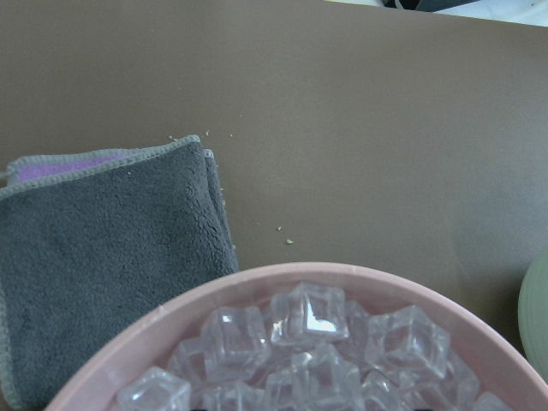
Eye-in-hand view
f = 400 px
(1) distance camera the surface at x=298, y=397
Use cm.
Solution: roughly 16.7 centimetres
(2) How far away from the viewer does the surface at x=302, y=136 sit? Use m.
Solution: roughly 0.269 metres
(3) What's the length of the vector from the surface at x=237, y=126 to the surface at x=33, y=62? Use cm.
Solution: roughly 13.9 centimetres
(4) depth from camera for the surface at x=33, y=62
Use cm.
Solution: roughly 25.7 centimetres
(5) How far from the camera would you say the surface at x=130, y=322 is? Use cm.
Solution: roughly 20.6 centimetres
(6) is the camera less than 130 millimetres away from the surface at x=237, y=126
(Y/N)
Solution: N
